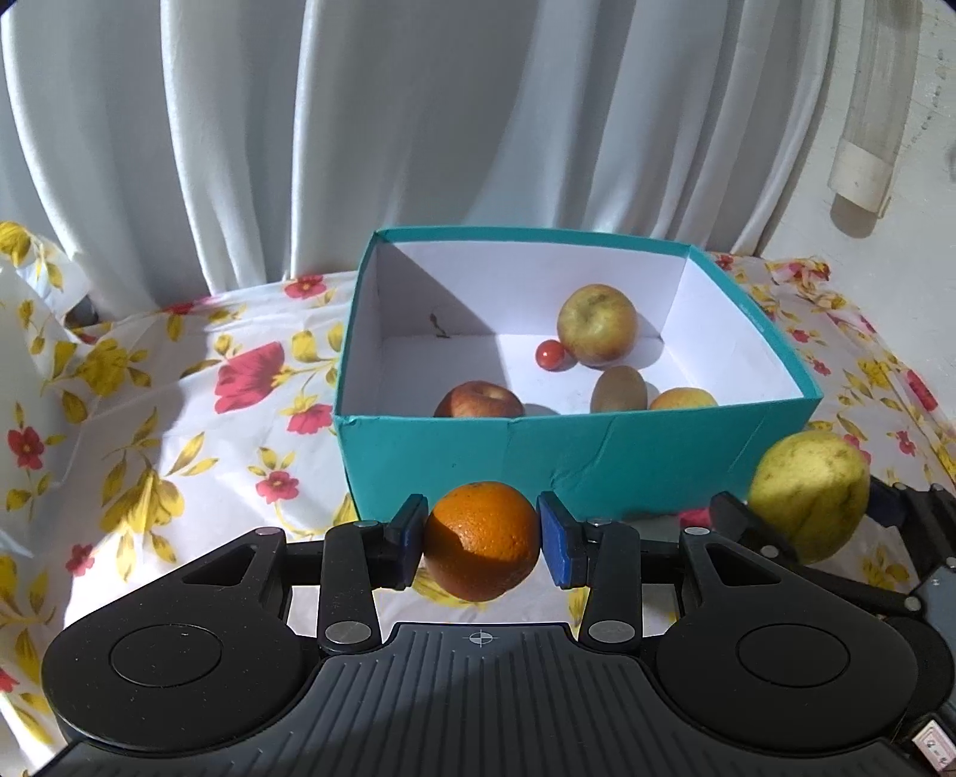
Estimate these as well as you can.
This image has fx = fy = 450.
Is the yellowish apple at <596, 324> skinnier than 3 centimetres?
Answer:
no
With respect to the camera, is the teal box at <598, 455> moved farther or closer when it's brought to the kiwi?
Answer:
farther
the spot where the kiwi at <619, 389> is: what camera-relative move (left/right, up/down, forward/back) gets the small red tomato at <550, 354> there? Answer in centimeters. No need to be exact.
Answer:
right: 4 centimetres, then down: 3 centimetres, then back: 5 centimetres
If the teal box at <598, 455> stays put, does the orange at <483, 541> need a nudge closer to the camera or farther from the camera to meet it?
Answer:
farther
